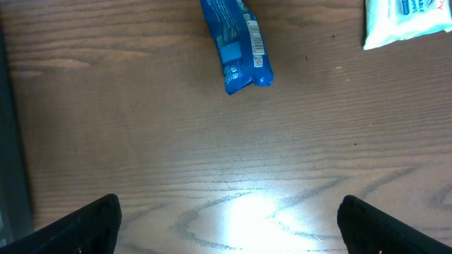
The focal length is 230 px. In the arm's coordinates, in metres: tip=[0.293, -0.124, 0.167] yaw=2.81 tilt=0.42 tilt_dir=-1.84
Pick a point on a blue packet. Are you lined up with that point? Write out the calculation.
Blue packet: pixel (231, 20)
Spot straight below the gripper: (231, 150)
Error right in the picture: about -0.001 m
Error up in the picture: about 0.138 m
Picture right, in the arm's axes = (cos(yaw), sin(yaw)) = (cos(2.81), sin(2.81)) = (-0.946, 0.326)
Picture up, in the arm's axes = (-sin(yaw), cos(yaw)) = (-0.326, -0.946)
Move = error right * picture right + error up * picture up = -0.001 * (-0.946, 0.326) + 0.138 * (-0.326, -0.946) = (-0.044, -0.131) m
New position = tip + move = (0.293, -0.124) + (-0.044, -0.131) = (0.249, -0.255) m
Distance to move = sqrt((-0.044)^2 + (-0.131)^2) = 0.138 m
Lined up (within 0.02 m)? 0.138 >= 0.02, so no
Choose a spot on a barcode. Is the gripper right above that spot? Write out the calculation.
Barcode: pixel (253, 27)
Spot straight below the gripper: (231, 150)
Error right in the picture: about 0.021 m
Error up in the picture: about 0.131 m
Picture right, in the arm's axes = (cos(yaw), sin(yaw)) = (cos(2.81), sin(2.81)) = (-0.946, 0.326)
Picture up, in the arm's axes = (-sin(yaw), cos(yaw)) = (-0.326, -0.946)
Move = error right * picture right + error up * picture up = 0.021 * (-0.946, 0.326) + 0.131 * (-0.326, -0.946) = (-0.063, -0.117) m
New position = tip + move = (0.293, -0.124) + (-0.063, -0.117) = (0.230, -0.241) m
Distance to move = sqrt((-0.063)^2 + (-0.117)^2) = 0.133 m
Lined up (within 0.02 m)? 0.133 >= 0.02, so no
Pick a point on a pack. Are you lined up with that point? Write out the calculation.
Pack: pixel (402, 20)
Spot straight below the gripper: (231, 150)
Error right in the picture: about 0.190 m
Error up in the picture: about 0.150 m
Picture right, in the arm's axes = (cos(yaw), sin(yaw)) = (cos(2.81), sin(2.81)) = (-0.946, 0.326)
Picture up, in the arm's axes = (-sin(yaw), cos(yaw)) = (-0.326, -0.946)
Move = error right * picture right + error up * picture up = 0.190 * (-0.946, 0.326) + 0.150 * (-0.326, -0.946) = (-0.229, -0.080) m
New position = tip + move = (0.293, -0.124) + (-0.229, -0.080) = (0.064, -0.204) m
Distance to move = sqrt((-0.229)^2 + (-0.080)^2) = 0.243 m
Lined up (within 0.02 m)? 0.243 >= 0.02, so no
